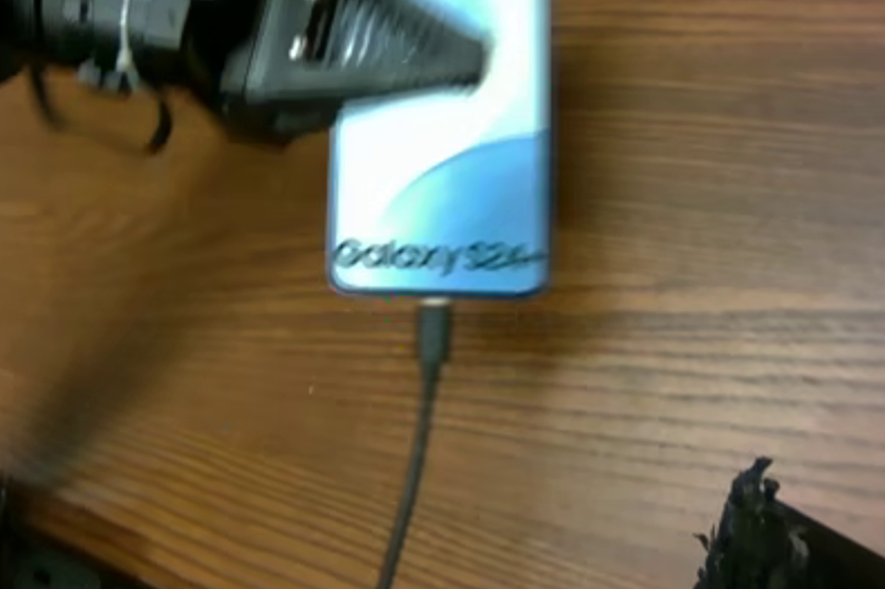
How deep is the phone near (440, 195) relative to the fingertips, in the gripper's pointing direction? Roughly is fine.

0.16 m

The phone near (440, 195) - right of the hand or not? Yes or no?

yes

